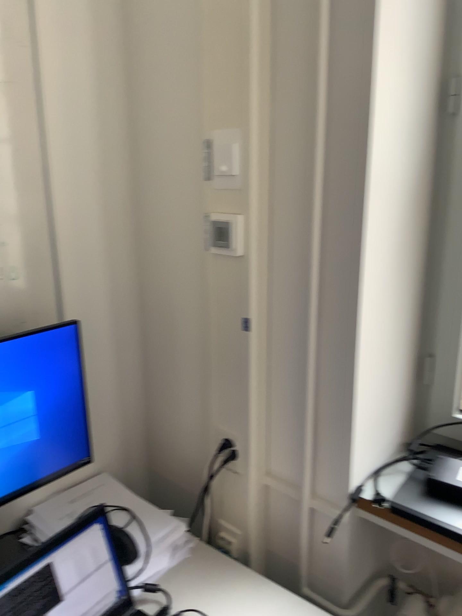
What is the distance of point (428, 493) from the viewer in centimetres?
103

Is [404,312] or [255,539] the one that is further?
[255,539]

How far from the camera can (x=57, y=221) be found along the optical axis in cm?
117

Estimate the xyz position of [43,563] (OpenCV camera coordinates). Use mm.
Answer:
(-329, 462, 901)

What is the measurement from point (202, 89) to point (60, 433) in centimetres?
80

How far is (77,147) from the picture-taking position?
1.19 meters

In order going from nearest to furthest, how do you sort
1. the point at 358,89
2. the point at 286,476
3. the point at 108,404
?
the point at 358,89 → the point at 286,476 → the point at 108,404

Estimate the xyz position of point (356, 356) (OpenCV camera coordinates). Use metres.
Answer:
(0.25, 0.11, 1.00)

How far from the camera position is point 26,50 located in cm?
106

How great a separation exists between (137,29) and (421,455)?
3.91 feet

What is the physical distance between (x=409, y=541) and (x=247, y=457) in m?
0.46

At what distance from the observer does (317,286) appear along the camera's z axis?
1.02 m

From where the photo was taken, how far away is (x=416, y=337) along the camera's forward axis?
1.20 meters

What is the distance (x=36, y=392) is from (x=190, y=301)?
435mm

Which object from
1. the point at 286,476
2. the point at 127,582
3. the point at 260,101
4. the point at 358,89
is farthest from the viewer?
the point at 286,476

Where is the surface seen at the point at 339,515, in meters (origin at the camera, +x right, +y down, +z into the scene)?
(0.23, 0.46, 1.09)

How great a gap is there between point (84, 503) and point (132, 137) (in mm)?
923

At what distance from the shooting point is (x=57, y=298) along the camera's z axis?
1199 millimetres

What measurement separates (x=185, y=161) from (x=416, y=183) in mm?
521

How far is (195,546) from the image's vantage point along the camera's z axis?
118cm

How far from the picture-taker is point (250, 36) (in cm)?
95

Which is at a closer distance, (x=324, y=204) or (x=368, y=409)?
(x=324, y=204)

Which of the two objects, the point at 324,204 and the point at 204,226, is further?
the point at 204,226
